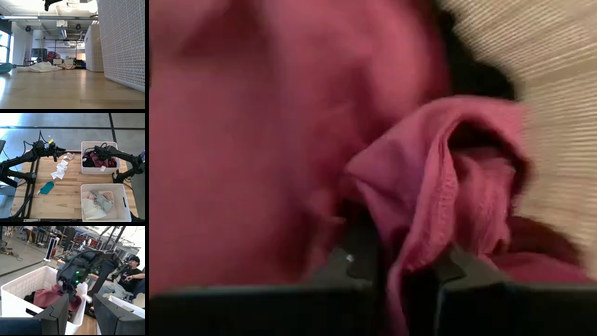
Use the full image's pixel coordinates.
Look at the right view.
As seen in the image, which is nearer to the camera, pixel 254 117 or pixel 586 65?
pixel 254 117

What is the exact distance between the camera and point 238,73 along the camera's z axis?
0.384ft

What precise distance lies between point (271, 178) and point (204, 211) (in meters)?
0.026

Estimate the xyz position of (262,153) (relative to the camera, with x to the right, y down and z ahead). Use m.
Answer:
(-0.041, -0.005, 0.110)

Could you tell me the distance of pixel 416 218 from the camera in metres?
0.081

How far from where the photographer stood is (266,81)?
0.114 m

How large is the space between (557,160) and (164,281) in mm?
231

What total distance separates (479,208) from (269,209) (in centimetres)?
7.2

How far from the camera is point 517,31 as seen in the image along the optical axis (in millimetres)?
206

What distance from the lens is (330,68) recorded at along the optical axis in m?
0.122

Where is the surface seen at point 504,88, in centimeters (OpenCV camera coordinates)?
(10.7, -6.5, 24.9)

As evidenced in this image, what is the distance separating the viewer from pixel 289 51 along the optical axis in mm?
112

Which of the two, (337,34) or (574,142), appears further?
(574,142)

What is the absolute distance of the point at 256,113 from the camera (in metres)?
0.113

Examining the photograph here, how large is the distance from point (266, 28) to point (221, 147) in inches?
1.91

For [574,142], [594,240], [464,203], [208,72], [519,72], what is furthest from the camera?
[519,72]

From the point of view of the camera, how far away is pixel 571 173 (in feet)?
0.654
